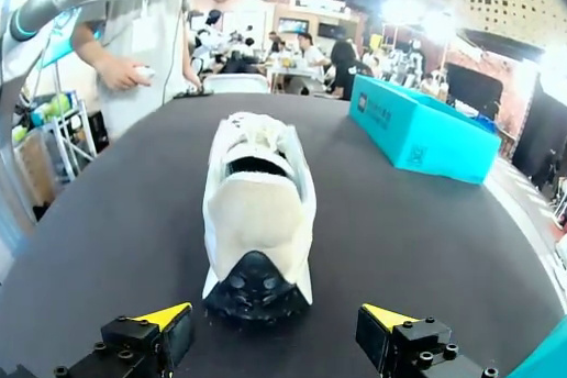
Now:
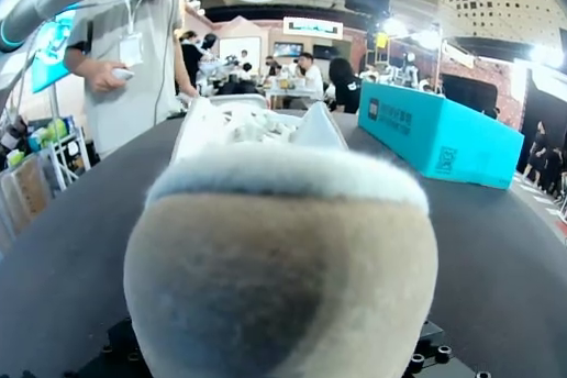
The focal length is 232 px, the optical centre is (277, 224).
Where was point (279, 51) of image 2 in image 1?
[284, 26]
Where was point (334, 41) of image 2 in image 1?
[341, 20]
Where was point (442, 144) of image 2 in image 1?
[413, 142]
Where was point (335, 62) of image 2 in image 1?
[338, 45]
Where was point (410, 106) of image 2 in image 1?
[390, 105]
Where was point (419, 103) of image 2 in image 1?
[398, 105]
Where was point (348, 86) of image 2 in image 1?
[349, 69]
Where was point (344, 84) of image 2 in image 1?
[345, 67]
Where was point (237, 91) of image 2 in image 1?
[240, 71]
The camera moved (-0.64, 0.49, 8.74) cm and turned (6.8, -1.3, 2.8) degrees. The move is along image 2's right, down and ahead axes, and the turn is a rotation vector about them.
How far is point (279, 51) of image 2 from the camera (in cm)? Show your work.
Match in image 1: (284, 26)
Lens distortion: too large to triangulate
Depth: about 378.3 cm
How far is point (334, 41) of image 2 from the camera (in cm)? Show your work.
Match in image 1: (341, 20)
Lens distortion: too large to triangulate
Depth: about 363.3 cm
